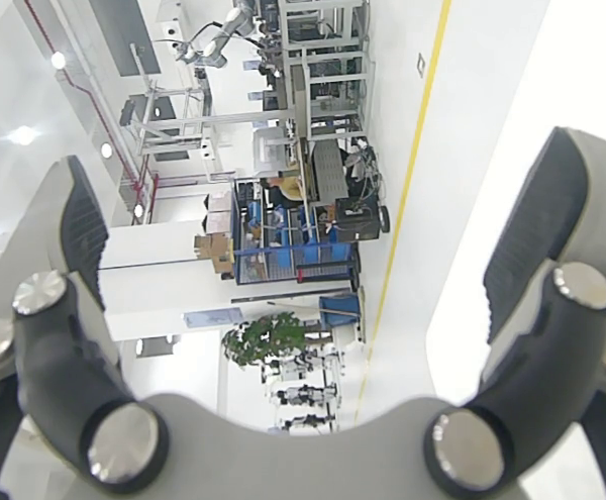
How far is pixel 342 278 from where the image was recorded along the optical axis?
20.122 ft

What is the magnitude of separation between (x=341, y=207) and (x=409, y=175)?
131.1 cm

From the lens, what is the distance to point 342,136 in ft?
14.99

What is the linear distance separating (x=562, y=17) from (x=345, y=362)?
22.947 ft

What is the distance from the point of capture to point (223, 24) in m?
3.73

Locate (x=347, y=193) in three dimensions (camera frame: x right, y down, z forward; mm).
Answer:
(452, -618, 4576)

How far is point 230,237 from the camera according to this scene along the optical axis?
5856mm

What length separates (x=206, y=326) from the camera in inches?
262.58

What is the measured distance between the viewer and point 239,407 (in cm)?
806.9

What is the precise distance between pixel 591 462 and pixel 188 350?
313.95 inches

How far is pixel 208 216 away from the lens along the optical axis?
6067 mm

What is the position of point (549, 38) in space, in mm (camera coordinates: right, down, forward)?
(204, -172, 337)

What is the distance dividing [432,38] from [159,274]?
5191 millimetres

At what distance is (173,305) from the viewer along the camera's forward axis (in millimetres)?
6325

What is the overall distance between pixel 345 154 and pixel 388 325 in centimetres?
174.8

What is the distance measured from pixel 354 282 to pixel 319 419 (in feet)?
8.38

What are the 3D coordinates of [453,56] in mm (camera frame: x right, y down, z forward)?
(775, -988, 2118)

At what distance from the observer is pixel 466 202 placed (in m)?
2.34
